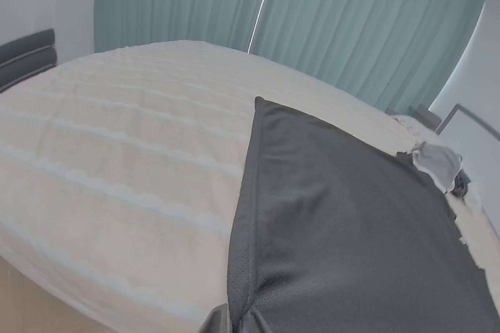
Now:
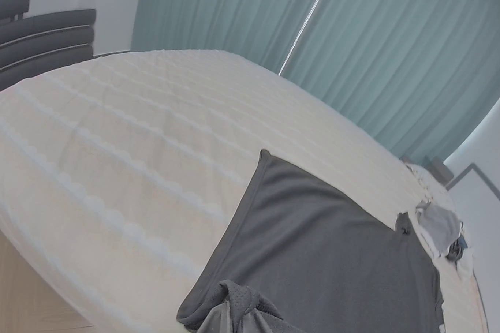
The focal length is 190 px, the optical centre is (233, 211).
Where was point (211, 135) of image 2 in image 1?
[189, 102]
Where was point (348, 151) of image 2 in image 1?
[332, 106]
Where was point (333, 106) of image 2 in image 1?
[308, 73]
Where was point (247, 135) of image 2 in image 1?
[226, 99]
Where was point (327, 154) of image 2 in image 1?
[312, 108]
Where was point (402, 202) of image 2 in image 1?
[397, 147]
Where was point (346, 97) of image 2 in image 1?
[319, 63]
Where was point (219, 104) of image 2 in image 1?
[192, 78]
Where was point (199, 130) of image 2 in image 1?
[176, 100]
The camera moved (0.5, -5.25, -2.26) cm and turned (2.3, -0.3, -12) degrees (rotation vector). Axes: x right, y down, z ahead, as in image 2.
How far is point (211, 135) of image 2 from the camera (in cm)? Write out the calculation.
Match in image 1: (189, 102)
Lens distortion: too large to triangulate
Depth by eye ~ 33.1 cm
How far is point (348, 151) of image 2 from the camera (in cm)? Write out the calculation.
Match in image 1: (332, 106)
Lens distortion: too large to triangulate
Depth by eye ~ 61.0 cm
